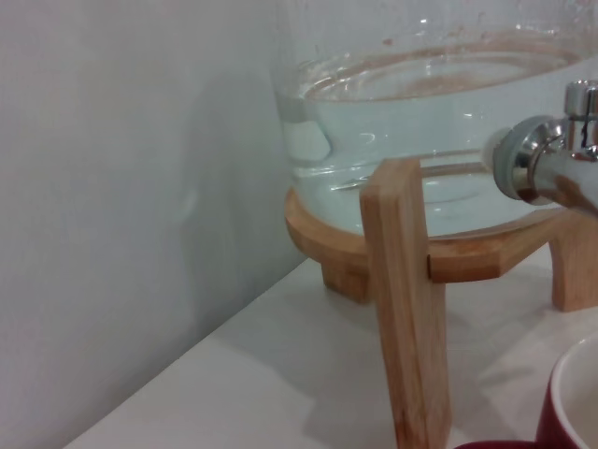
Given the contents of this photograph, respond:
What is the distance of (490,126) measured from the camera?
21.2 centimetres

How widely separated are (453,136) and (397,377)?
9.5 cm

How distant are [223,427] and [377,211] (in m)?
0.170

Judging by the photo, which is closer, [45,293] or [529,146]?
[529,146]

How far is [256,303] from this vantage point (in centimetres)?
40.3

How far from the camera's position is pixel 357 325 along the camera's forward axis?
1.185 ft

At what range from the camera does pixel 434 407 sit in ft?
0.792

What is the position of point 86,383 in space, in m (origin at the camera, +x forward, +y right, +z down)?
(0.325, -0.117, 0.088)

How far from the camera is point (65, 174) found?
0.293 metres

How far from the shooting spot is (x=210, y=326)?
393 millimetres

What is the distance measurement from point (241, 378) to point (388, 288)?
0.523 ft

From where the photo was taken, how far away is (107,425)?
1.044 feet

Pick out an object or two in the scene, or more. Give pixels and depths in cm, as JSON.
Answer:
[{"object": "chrome faucet", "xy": [547, 168], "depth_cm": 19.7}, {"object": "stand leg", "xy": [402, 310], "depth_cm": 20.7}]

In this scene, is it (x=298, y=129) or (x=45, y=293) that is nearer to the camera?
(x=298, y=129)

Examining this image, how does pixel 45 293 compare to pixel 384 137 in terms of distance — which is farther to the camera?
pixel 45 293

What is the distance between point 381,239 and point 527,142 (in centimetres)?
6.3

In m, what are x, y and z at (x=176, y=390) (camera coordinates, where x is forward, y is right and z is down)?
(0.334, -0.068, 0.095)

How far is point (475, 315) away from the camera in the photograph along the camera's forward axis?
0.349 metres
